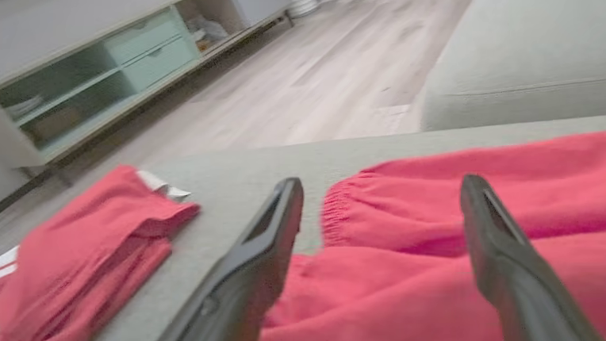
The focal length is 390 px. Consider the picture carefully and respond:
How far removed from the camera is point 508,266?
0.236 ft

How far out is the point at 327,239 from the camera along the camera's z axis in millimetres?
219

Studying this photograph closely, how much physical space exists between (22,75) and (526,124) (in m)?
2.100

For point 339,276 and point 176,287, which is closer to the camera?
point 339,276

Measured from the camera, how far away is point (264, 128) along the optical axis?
1.558 m

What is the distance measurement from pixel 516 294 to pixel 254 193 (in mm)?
328

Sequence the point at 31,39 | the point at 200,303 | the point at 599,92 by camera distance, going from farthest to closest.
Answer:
the point at 31,39, the point at 599,92, the point at 200,303

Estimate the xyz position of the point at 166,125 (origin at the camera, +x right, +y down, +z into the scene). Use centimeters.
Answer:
(-67.6, -22.9, 212.8)

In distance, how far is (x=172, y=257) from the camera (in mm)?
345

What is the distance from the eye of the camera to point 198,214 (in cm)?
39.1

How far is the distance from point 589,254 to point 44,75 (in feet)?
7.622

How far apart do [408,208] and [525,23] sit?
0.439 metres

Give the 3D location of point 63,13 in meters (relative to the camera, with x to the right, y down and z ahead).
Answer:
(-1.203, -0.801, 2.169)

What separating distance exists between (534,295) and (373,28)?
2.289 metres

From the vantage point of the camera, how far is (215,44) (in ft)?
8.616

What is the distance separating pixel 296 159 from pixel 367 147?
83 millimetres

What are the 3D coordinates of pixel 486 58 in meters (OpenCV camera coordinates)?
(0.240, -0.149, 0.479)

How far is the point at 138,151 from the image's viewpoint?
1.948m

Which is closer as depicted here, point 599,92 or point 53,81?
point 599,92

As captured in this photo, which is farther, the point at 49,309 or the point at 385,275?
the point at 49,309

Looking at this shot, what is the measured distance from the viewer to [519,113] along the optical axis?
0.428m

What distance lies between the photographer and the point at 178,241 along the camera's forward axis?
36.5 centimetres

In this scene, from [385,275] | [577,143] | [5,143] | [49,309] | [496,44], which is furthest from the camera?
[5,143]
